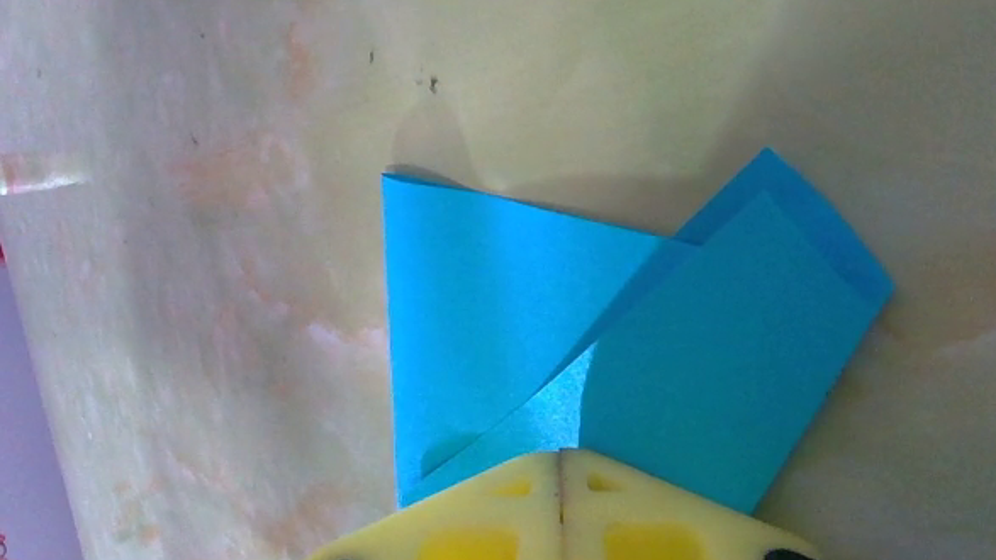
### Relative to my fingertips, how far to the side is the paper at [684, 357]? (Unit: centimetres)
right 1.4 centimeters

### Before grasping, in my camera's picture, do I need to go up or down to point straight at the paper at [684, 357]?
up

